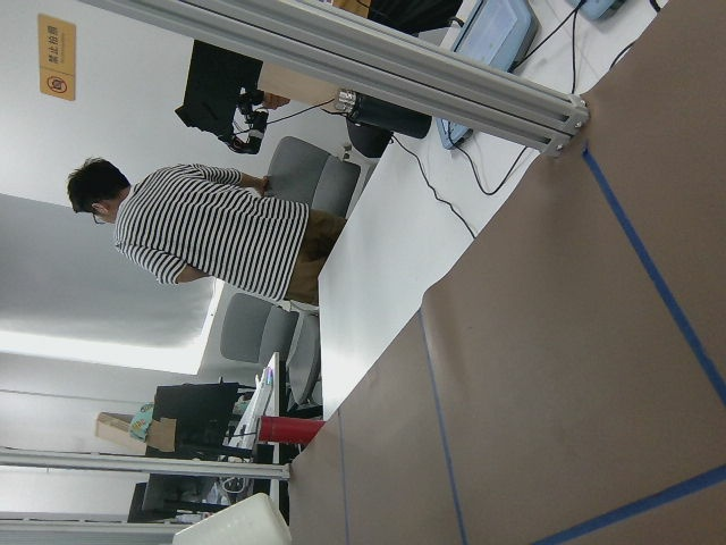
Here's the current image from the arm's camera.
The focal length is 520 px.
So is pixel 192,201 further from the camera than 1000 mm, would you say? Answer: yes
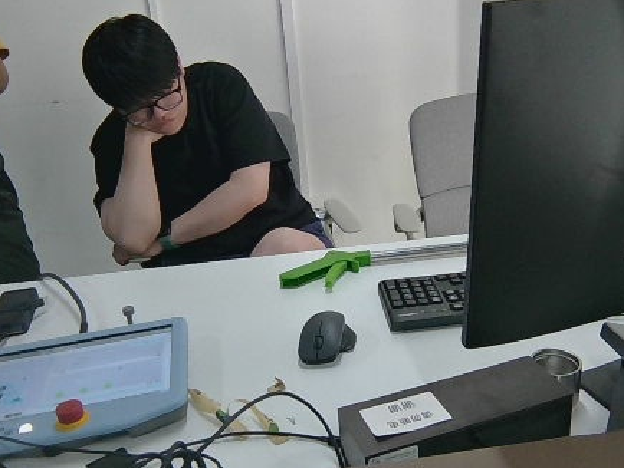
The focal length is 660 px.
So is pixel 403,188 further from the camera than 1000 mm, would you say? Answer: yes
